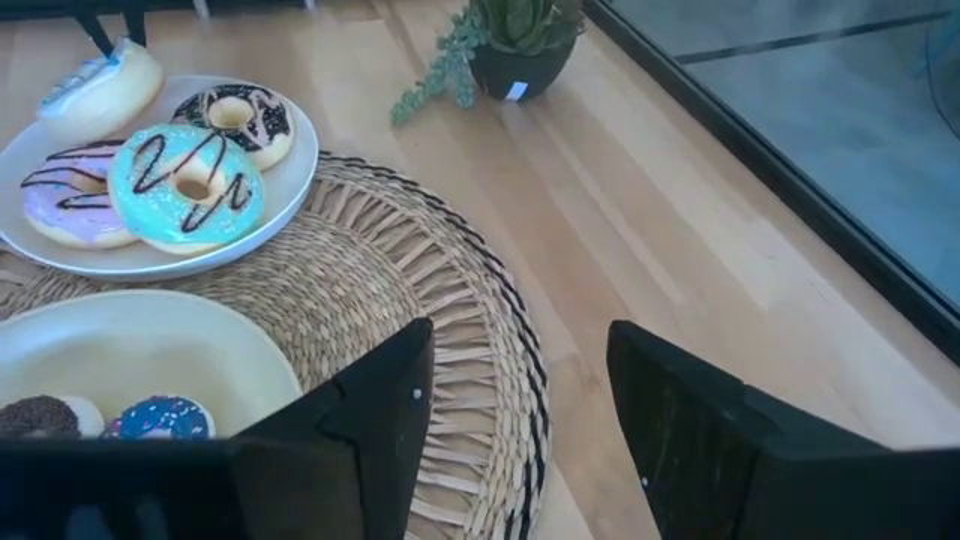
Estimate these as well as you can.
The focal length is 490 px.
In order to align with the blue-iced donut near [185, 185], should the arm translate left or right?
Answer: Left
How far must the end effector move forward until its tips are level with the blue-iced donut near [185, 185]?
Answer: Approx. 19.1 centimeters
